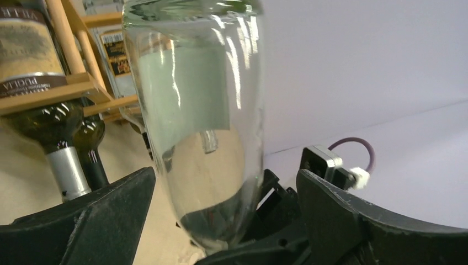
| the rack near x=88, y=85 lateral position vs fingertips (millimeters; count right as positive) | -139 |
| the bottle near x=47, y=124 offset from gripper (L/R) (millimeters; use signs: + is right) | -201 |
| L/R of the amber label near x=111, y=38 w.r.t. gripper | left |
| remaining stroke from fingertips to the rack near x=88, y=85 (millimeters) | 109 |
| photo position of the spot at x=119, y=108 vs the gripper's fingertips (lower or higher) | higher |
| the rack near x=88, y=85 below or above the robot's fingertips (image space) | above |
